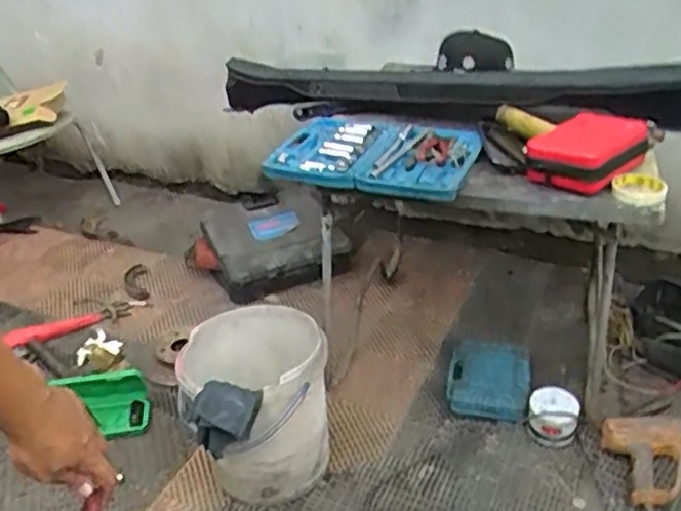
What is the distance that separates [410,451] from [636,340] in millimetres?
671

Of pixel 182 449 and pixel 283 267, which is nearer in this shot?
pixel 182 449

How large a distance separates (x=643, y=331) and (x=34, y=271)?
1.855 metres

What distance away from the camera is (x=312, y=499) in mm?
1403

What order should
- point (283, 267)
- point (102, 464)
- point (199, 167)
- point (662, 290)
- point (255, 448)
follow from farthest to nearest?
point (199, 167) → point (283, 267) → point (662, 290) → point (255, 448) → point (102, 464)

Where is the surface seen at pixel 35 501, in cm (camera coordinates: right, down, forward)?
(-66.2, 53.3, 147.1)

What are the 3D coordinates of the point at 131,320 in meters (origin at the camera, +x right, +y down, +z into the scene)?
(-0.597, 0.186, 1.939)

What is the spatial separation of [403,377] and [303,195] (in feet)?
2.086

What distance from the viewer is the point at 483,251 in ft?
7.163

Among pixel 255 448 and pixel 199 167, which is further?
pixel 199 167

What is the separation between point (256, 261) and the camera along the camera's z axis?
6.650 ft

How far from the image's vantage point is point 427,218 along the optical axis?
2.347 metres

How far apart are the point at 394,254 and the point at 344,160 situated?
89.8cm

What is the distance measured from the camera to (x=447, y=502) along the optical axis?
4.547 feet

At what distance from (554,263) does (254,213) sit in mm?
964

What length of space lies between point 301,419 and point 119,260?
1.127 metres

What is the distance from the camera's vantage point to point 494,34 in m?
1.610

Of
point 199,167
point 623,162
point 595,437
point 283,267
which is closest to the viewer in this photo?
point 623,162

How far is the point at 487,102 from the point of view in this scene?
1382 mm

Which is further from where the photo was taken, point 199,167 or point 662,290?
point 199,167

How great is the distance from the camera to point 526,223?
2242 mm

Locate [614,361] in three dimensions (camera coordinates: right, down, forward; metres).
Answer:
(0.709, 0.274, 1.751)

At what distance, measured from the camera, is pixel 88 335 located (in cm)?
188.2
